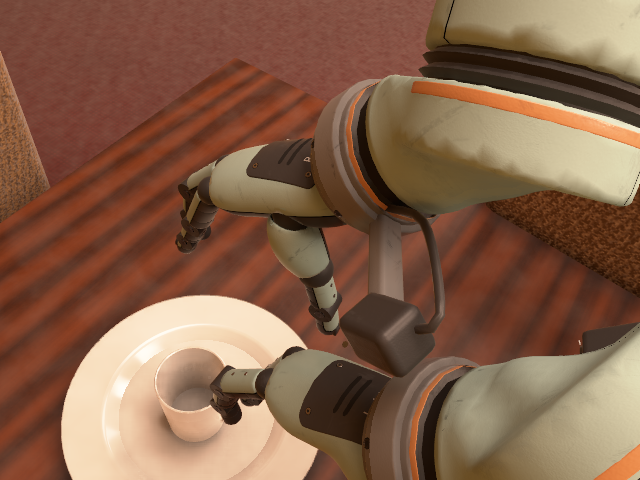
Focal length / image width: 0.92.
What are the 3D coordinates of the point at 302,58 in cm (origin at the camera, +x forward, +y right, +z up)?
(229.6, -6.8, 70.5)

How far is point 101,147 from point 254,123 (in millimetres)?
1158

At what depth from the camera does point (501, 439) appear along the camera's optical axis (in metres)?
0.16

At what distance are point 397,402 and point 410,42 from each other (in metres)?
2.43

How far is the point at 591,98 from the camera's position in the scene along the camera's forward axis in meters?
0.15

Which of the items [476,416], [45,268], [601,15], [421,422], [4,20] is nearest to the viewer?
[601,15]

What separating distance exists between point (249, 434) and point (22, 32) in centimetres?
216.6

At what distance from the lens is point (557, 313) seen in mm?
734

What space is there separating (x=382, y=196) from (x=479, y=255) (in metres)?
0.58

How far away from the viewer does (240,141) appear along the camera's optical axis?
0.87m

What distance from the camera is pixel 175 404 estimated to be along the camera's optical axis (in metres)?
0.60

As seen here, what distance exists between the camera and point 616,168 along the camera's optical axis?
0.532ft

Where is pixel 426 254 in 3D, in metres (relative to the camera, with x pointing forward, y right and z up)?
(0.772, 0.139, -0.019)

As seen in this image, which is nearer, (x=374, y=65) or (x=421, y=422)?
(x=421, y=422)

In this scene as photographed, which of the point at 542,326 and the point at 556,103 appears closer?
the point at 556,103

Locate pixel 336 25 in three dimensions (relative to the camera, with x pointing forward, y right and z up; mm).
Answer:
(2466, 69, 895)

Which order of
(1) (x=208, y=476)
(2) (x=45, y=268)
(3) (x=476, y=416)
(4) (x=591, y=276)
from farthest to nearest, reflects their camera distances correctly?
(4) (x=591, y=276)
(2) (x=45, y=268)
(1) (x=208, y=476)
(3) (x=476, y=416)

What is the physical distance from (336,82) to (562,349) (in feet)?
5.57

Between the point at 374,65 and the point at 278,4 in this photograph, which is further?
the point at 278,4

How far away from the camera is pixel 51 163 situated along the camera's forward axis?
1821 mm

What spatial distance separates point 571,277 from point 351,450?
0.63 m

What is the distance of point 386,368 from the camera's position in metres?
0.18

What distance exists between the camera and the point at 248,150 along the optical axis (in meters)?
0.29
